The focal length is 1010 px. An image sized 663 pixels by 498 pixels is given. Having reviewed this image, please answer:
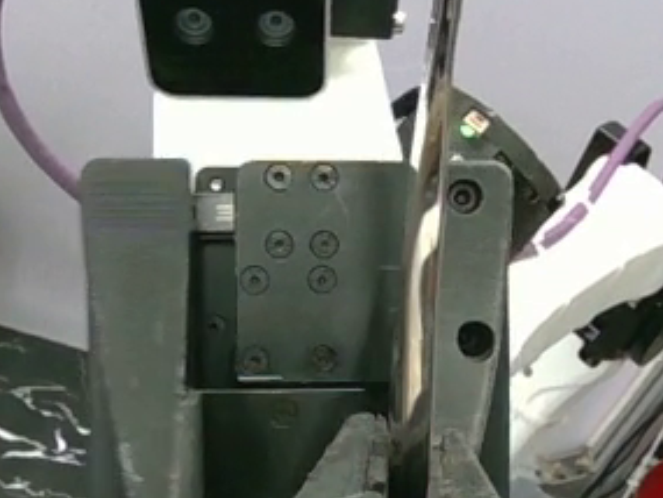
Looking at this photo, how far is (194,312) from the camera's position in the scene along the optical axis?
20.6 cm

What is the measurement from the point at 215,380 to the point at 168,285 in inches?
1.15

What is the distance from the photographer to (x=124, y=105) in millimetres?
788

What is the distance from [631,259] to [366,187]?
28.5 cm

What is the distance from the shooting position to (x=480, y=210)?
0.211m

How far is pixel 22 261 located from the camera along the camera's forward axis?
0.883m

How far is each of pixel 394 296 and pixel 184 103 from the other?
6.9cm

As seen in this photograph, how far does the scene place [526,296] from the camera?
0.430 metres

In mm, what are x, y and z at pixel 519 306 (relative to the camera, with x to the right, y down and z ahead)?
(82, 25, 427)

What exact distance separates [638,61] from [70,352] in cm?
52.9

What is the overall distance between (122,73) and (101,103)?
32mm

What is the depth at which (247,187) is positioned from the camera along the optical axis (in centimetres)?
22.0

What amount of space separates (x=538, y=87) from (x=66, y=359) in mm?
458

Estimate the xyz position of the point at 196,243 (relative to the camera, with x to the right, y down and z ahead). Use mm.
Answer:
(-27, -1, 214)

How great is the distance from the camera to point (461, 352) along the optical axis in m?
0.194

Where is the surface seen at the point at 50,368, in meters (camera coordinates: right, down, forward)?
(-0.235, 0.102, 0.869)

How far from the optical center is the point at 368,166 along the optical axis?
0.725ft

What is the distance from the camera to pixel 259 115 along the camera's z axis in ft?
0.790
